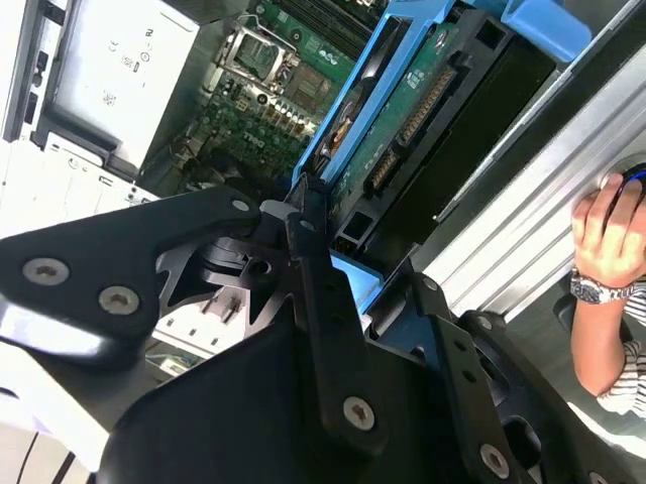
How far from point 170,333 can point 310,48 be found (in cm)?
50.3

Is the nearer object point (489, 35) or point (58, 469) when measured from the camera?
point (489, 35)

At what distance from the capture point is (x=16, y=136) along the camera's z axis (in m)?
0.315

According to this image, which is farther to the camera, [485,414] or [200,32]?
[200,32]

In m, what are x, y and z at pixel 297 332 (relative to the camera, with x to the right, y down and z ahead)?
(-0.005, 0.019, 0.082)

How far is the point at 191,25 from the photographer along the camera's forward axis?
0.279 meters

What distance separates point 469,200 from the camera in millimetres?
328

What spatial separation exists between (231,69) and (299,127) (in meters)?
0.093

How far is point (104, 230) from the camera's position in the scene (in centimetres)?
7.9

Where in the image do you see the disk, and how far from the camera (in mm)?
(403,112), 117 mm

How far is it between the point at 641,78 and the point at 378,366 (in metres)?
0.531

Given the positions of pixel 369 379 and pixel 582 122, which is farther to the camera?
pixel 582 122

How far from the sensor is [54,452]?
3.671ft

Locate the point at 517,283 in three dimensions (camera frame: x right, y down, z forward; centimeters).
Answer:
(29.2, 6.5, 59.3)

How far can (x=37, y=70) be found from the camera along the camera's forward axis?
0.946 feet

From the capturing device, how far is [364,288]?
130 millimetres

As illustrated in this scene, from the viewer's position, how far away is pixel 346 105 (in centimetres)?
18.6

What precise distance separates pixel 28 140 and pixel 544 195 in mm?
560
